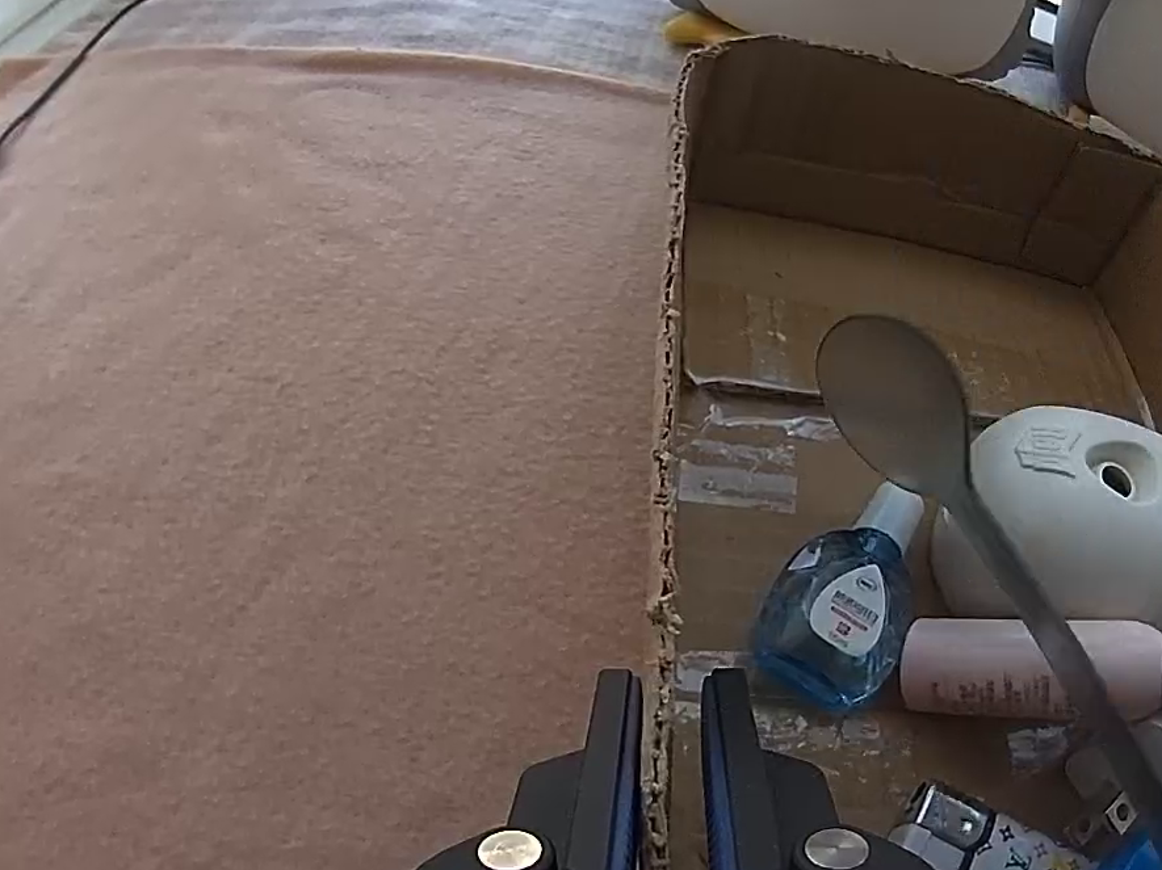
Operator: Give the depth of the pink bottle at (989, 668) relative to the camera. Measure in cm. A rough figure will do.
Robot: 15 centimetres, roughly.
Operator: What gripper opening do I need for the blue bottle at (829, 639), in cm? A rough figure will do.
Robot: Close to 3 centimetres.
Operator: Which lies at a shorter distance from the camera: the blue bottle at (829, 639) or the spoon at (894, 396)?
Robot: That would be the blue bottle.
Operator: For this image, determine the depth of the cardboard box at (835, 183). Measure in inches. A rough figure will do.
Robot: The camera is 10 inches from the cardboard box at (835, 183).
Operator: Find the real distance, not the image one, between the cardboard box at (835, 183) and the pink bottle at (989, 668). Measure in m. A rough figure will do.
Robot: Approximately 0.16 metres.
